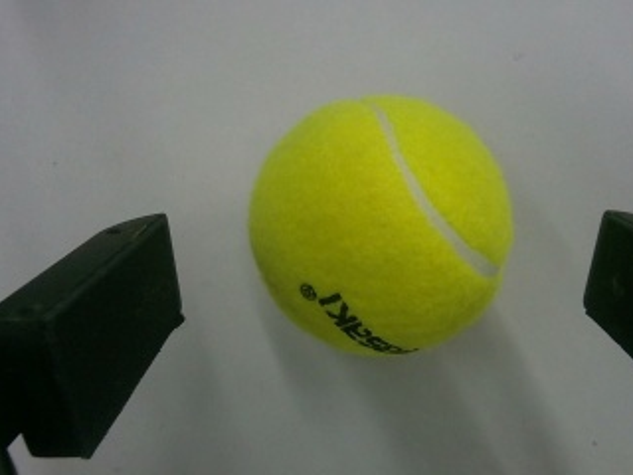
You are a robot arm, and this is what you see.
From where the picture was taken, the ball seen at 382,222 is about 8 cm away.
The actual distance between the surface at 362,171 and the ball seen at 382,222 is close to 1 cm.
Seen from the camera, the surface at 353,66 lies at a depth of 17 cm.
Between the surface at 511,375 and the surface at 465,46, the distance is 12 cm.
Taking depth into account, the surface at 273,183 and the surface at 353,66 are 9 cm apart.
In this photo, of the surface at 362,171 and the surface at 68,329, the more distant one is the surface at 362,171.
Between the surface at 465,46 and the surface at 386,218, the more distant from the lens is the surface at 465,46.
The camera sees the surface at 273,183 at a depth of 10 cm.
